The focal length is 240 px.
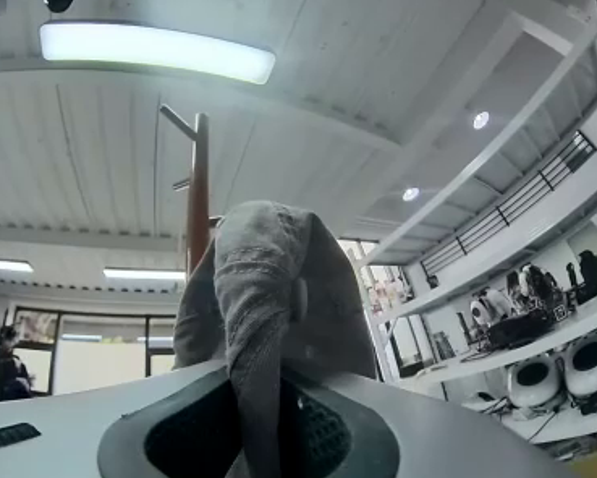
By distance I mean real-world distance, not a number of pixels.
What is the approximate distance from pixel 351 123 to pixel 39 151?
8.096 ft

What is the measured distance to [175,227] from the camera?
2.449 meters

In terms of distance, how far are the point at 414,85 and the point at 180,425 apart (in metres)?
2.278

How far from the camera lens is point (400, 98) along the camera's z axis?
1774 millimetres

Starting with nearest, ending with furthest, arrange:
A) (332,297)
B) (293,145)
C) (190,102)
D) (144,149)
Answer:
(332,297) → (190,102) → (144,149) → (293,145)

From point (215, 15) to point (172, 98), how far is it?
23.06 inches

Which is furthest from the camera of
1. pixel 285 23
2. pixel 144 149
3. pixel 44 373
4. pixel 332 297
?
pixel 44 373

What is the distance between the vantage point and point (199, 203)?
322 mm

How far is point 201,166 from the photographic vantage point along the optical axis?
370 millimetres

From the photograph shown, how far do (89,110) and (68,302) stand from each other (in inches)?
144.90

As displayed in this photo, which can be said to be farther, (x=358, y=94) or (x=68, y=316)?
(x=68, y=316)

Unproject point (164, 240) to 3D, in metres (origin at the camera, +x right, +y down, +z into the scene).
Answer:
(-1.539, 0.019, 2.530)

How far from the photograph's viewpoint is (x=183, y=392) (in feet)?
0.214

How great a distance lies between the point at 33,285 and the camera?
2669 mm

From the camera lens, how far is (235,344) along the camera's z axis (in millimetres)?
84

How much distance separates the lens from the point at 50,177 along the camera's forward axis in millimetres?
1414

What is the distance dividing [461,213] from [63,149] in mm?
2846

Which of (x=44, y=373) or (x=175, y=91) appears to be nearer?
(x=175, y=91)

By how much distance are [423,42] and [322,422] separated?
2.154 metres

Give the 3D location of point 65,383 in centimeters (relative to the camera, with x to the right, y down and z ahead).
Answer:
(-361.4, 238.3, 246.2)

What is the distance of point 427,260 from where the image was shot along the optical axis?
5.971 ft

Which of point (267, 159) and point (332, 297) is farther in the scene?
point (267, 159)

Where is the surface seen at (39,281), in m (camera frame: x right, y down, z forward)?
(-4.160, 0.712, 2.594)
